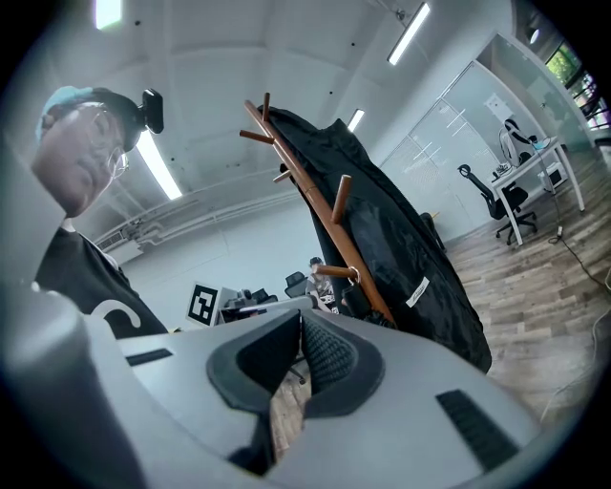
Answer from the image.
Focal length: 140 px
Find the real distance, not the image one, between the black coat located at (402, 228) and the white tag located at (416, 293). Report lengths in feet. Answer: 0.4
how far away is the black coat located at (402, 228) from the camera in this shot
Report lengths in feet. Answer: 0.8
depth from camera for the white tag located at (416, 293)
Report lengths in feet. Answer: 0.7
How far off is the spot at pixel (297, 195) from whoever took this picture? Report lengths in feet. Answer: 11.6
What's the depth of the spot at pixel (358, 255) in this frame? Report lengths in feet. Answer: 0.9
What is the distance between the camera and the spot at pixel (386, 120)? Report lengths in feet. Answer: 8.3
